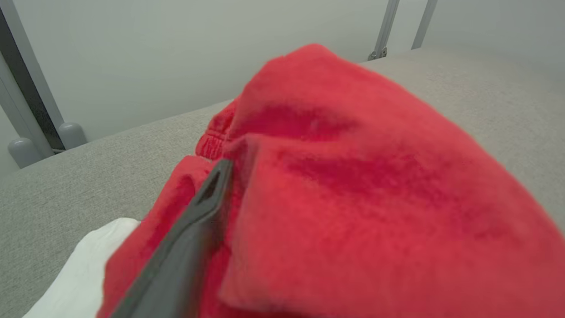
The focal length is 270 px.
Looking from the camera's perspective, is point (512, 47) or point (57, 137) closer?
point (57, 137)

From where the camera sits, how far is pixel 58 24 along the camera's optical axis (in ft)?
1.371

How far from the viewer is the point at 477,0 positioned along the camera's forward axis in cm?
73.1

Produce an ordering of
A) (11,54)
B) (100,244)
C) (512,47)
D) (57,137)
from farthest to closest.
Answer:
(512,47)
(57,137)
(11,54)
(100,244)

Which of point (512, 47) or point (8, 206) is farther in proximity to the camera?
point (512, 47)

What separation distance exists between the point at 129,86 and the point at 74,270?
0.463 meters

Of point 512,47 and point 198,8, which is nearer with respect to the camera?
point 198,8

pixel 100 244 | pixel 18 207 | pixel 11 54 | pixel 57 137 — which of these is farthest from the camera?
pixel 57 137

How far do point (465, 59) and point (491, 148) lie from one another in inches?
16.14

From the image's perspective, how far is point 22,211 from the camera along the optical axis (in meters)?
0.233

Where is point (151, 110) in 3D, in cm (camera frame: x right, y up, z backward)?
(-29.8, 11.0, -60.8)

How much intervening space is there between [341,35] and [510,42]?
464mm

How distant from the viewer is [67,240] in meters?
0.207

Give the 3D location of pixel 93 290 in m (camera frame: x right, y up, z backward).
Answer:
(-0.121, -0.085, -0.170)

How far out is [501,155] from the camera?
12.25 inches

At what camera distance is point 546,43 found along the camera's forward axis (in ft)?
2.112

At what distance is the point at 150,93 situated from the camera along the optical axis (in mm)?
583

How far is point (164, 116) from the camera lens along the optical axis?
0.639 metres

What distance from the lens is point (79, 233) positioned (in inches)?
8.33

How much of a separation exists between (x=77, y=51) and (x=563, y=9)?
1.044 m

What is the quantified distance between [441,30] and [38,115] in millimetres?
1066

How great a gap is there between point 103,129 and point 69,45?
179mm

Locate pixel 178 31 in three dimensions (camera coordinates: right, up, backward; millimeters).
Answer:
(-213, 260, -544)
